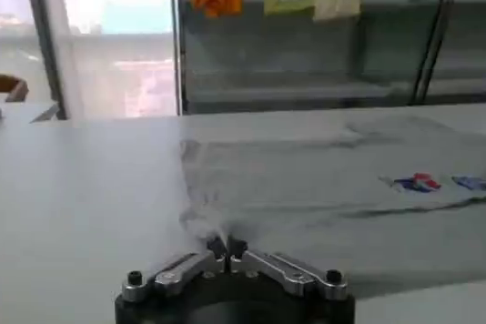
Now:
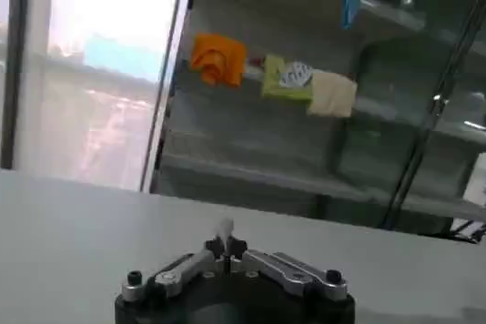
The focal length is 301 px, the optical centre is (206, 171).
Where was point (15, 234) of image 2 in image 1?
[91, 147]
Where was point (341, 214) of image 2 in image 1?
hidden
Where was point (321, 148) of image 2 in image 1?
[343, 55]
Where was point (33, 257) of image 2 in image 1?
[106, 155]
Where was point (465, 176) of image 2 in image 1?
out of view
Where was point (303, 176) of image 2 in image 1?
[323, 85]
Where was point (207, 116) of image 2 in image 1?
[223, 51]
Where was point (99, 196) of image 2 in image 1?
[139, 122]
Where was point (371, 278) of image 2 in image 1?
[351, 137]
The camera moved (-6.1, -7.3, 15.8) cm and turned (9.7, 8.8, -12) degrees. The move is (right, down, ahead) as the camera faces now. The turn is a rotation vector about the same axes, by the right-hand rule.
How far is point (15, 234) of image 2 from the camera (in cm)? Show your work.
Same point in image 1: (91, 147)
Lens distortion: small
With the camera's turn undone = (91, 147) rotated by (-9.7, -8.8, 12) degrees = (38, 168)
Shift in y = 168 − 234 = -66 px
Pixels from centre = 168 − 171 = -3 px
Depth = (focal length × move down − pixels from centre × move ahead) / shift = (301 × (-7.3) − (-3) × 15.8) / (-66) = (-2197.3 − (-47.4)) / (-66) = -2149.9 / (-66) = 32.6 cm
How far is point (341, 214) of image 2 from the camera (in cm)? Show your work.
Same point in image 1: hidden, so can't triangulate
Estimated depth ≈ 143.5 cm
